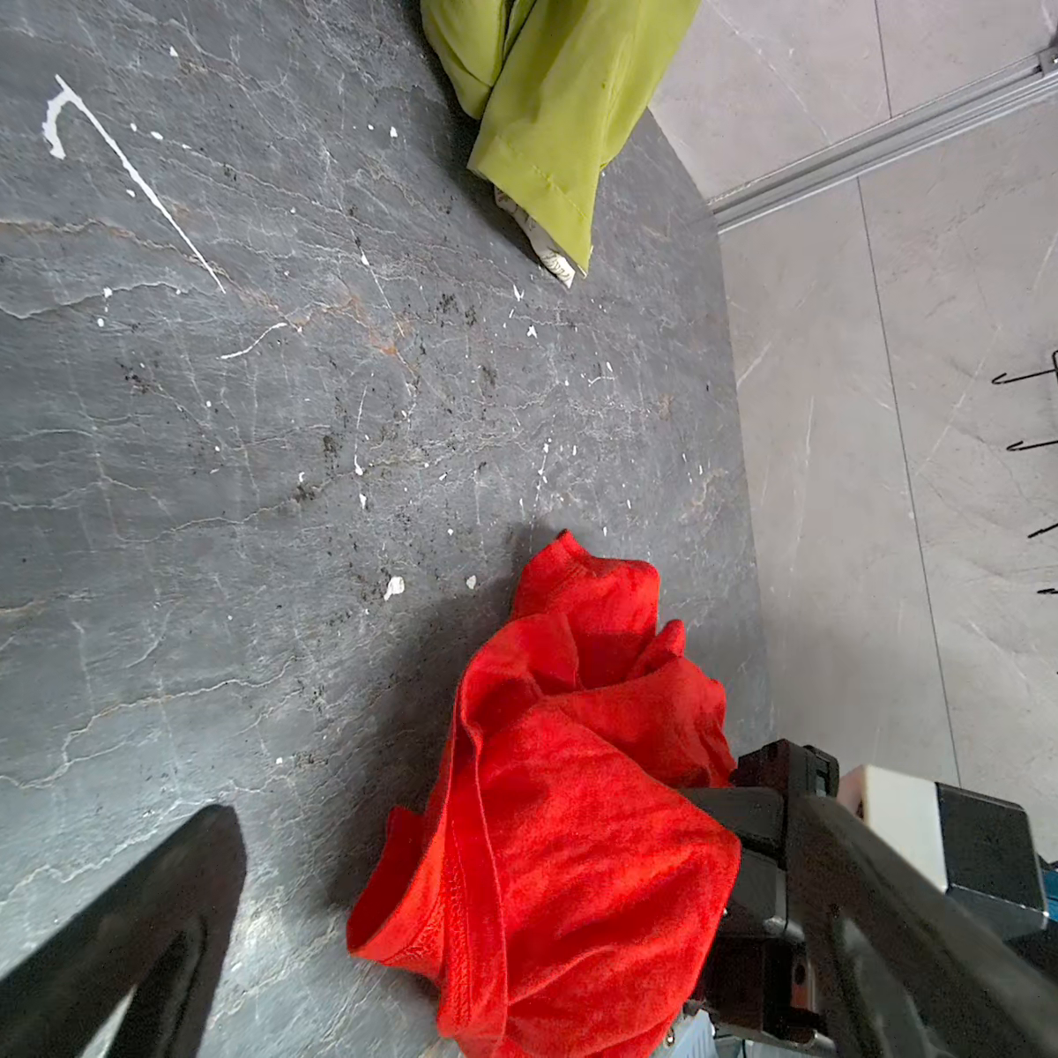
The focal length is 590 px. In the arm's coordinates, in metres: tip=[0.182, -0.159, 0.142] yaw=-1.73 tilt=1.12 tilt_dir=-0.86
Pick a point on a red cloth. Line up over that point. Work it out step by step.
Red cloth: pixel (548, 894)
Where the gripper would land: (517, 844)
Offset right in the image ≈ 0.115 m
Offset up in the image ≈ -0.042 m
Image right, in the arm's axes = (cos(yaw), sin(yaw)) = (cos(-1.73), sin(-1.73)) = (-0.159, -0.987)
Image up, in the arm's axes = (-sin(yaw), cos(yaw)) = (0.987, -0.159)
Move = offset right * image right + offset up * image up = 0.115 * (-0.159, -0.987) + (-0.042) * (0.987, -0.159) = (-0.060, -0.107) m
Target = tip + move = (0.182, -0.159) + (-0.060, -0.107) = (0.122, -0.266) m
Length of the move = sqrt((-0.060)^2 + (-0.107)^2) = 0.123 m
Lined up before moving (within 0.02 m)? 0.123 >= 0.02, so no
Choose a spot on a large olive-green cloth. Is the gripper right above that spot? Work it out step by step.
Large olive-green cloth: pixel (554, 68)
Where the gripper would land: (517, 844)
Offset right in the image ≈ 0.102 m
Offset up in the image ≈ 0.297 m
Image right, in the arm's axes = (cos(yaw), sin(yaw)) = (cos(-1.73), sin(-1.73)) = (-0.159, -0.987)
Image up, in the arm's axes = (-sin(yaw), cos(yaw)) = (0.987, -0.159)
Move = offset right * image right + offset up * image up = 0.102 * (-0.159, -0.987) + 0.297 * (0.987, -0.159) = (0.277, -0.148) m
Target = tip + move = (0.182, -0.159) + (0.277, -0.148) = (0.459, -0.307) m
Length of the move = sqrt(0.277^2 + (-0.148)^2) = 0.314 m
Lined up (within 0.02 m)? 0.314 >= 0.02, so no
